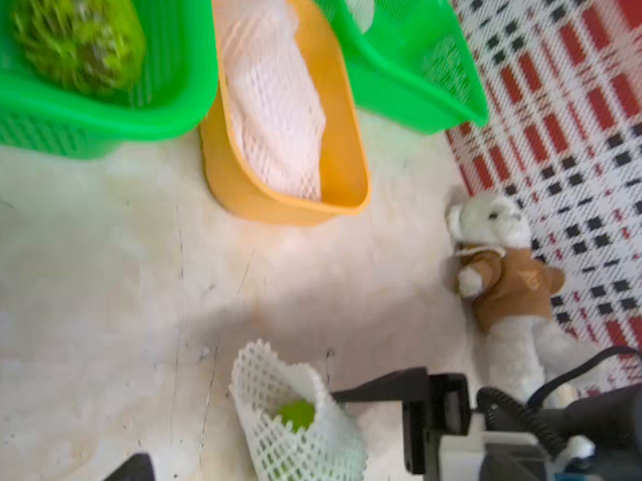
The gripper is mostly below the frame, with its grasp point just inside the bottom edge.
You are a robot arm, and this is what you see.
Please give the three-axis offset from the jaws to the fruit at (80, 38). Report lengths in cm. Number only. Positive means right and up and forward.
[-14.0, +10.6, +18.8]
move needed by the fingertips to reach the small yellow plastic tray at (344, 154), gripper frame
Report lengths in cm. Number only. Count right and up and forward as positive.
[+3.1, +1.7, +33.5]
